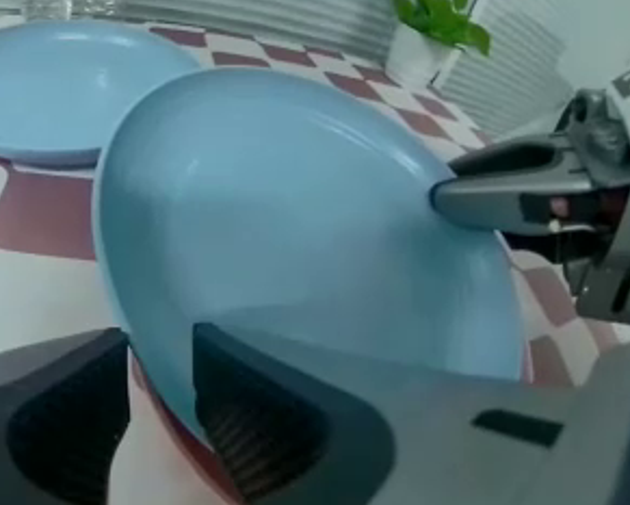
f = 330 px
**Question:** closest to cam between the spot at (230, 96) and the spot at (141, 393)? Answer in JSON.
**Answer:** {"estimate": "spot at (141, 393)"}

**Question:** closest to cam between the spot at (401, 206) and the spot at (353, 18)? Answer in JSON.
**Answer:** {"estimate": "spot at (401, 206)"}

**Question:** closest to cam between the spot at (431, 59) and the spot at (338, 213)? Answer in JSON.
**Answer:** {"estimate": "spot at (338, 213)"}

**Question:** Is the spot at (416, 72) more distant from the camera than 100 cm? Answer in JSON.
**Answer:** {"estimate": false}

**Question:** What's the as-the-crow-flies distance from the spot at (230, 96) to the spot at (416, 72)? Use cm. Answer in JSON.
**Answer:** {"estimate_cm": 47.6}

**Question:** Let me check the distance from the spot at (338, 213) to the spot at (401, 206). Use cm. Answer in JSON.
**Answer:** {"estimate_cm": 4.8}

